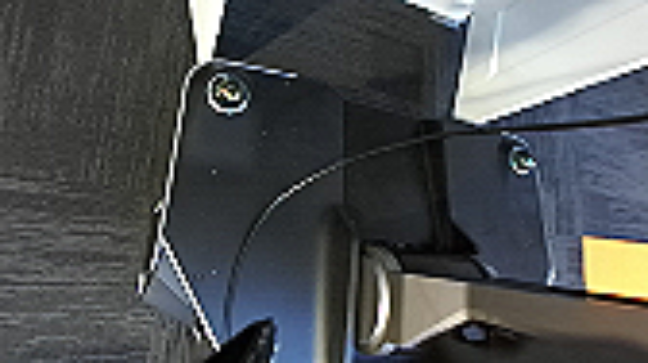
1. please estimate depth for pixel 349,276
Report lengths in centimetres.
About 41.5 centimetres.
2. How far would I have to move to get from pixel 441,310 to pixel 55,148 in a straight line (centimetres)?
Just about 66.7 centimetres.
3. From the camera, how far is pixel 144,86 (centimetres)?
About 66.6 centimetres from the camera.
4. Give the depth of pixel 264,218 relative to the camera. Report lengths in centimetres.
The camera is 42.7 centimetres from pixel 264,218.
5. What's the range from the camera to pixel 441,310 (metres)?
Somewhere near 0.324 metres.
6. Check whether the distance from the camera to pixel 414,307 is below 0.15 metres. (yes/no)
No
